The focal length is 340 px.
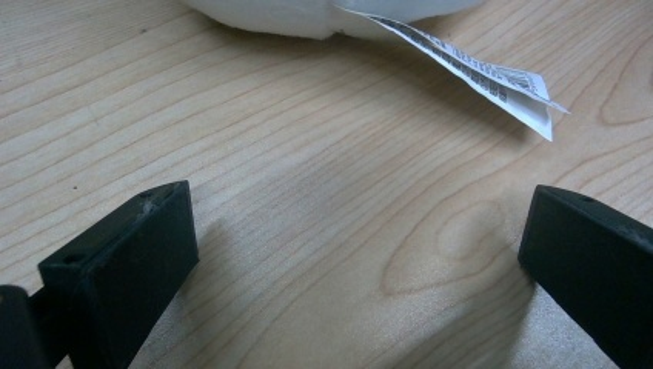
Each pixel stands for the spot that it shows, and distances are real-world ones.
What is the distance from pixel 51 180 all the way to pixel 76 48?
5.8cm

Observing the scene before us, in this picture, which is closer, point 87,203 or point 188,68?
point 87,203

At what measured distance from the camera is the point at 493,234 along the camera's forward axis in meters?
0.099

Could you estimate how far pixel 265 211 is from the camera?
0.333 feet

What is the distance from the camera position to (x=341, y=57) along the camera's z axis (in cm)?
12.8

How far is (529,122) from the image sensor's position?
4.25 inches

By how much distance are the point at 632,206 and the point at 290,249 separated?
10.6 centimetres

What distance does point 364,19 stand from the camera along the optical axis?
0.359ft

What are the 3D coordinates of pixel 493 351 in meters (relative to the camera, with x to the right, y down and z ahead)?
(0.043, 0.043, 0.085)

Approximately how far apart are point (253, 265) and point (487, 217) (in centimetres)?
7.1

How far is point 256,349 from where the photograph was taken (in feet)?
0.281

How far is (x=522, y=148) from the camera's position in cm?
11.1

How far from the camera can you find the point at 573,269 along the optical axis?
0.069 metres

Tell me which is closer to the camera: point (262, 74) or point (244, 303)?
point (244, 303)

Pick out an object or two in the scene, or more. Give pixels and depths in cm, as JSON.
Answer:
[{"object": "paper tag", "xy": [476, 73], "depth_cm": 10.8}]

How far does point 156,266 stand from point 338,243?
48 mm

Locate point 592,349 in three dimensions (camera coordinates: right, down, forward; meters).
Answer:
(0.069, 0.043, 0.086)
